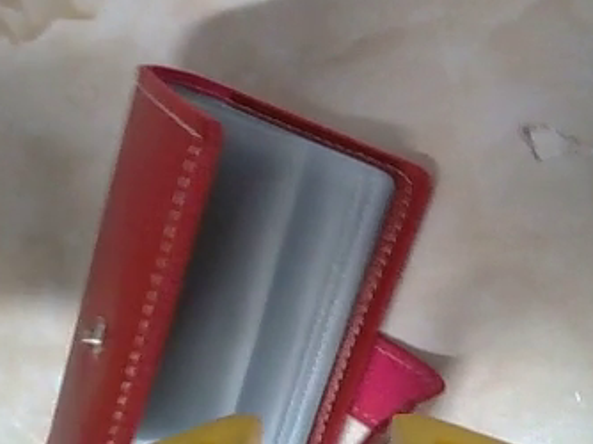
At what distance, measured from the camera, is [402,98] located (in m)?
0.16

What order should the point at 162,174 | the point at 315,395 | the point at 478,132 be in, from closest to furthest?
the point at 162,174 → the point at 478,132 → the point at 315,395

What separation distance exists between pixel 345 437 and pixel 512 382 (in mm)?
44

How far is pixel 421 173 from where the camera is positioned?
15.5 centimetres

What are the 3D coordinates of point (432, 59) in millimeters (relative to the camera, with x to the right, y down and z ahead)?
(30, -36, 153)

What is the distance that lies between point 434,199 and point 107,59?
0.11 m

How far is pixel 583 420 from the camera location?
0.14m

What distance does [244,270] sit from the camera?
0.550ft

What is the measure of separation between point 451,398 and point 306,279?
4.3 cm

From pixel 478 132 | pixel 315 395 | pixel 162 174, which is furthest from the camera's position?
pixel 315 395

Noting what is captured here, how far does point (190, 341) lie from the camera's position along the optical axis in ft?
0.56

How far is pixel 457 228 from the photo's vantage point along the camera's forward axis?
0.15m

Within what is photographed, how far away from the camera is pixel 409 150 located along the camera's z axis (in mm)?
158

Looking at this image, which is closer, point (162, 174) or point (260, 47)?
point (162, 174)

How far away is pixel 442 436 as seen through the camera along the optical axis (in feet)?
0.27

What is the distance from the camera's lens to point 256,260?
167mm

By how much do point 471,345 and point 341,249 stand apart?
0.04 metres

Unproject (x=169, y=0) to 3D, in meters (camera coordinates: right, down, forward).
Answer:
(-0.035, -0.061, 0.190)

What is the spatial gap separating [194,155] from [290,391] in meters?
0.08

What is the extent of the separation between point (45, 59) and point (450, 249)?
0.461ft

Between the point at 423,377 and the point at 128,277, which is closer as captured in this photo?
the point at 128,277

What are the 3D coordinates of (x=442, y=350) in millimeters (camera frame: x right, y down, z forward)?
(33, 29, 157)

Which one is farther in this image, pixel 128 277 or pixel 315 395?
pixel 315 395
